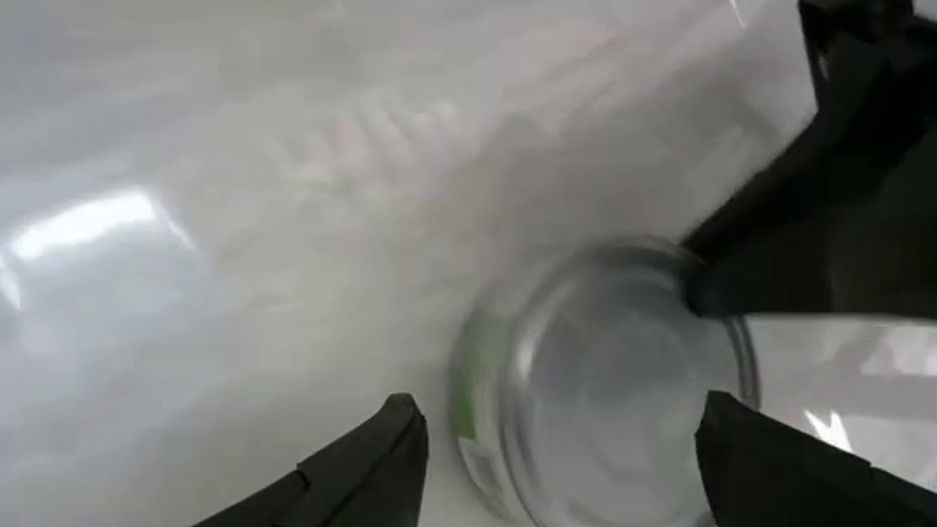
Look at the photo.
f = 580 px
How far is the can at column 591, row 362 from where the fingertips are?
around 38 millimetres
